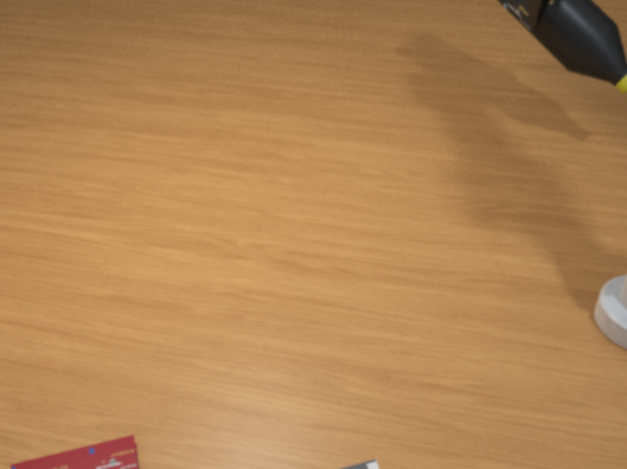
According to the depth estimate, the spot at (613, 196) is 102.4 centimeters from the camera.
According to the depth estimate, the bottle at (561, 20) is 98.4 centimeters from the camera.
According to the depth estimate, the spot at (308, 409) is 74.7 centimeters from the camera.
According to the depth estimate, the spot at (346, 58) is 138.5 centimeters from the camera.
